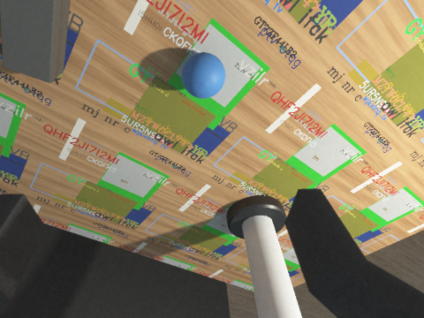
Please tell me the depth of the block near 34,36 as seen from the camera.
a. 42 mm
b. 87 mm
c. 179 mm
c.
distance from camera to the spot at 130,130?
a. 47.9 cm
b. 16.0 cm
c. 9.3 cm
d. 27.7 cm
d.
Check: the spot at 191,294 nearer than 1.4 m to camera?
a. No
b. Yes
b.
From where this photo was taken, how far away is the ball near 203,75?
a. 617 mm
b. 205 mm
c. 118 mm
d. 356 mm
b.
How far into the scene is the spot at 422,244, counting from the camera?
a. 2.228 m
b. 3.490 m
a.
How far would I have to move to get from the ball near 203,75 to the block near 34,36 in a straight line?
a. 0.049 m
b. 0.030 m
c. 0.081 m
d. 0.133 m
d.
